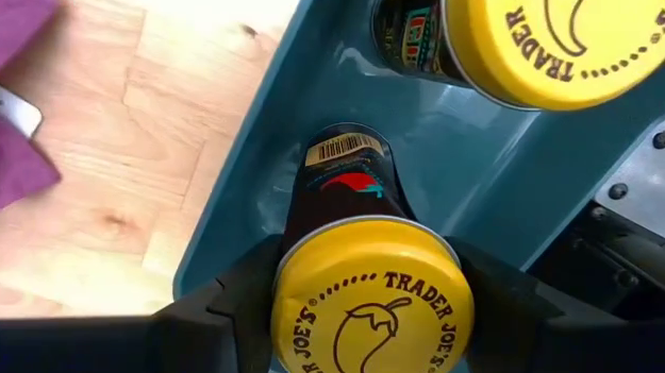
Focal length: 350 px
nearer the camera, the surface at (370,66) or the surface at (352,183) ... surface at (352,183)
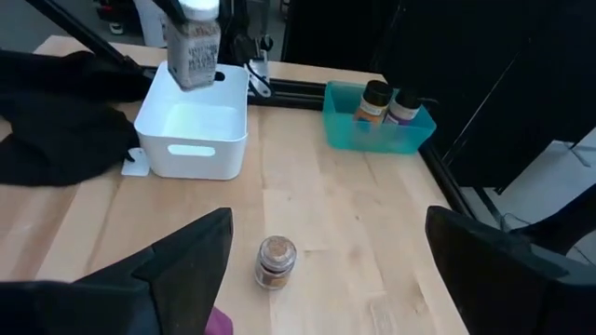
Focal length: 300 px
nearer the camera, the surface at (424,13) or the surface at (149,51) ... surface at (149,51)
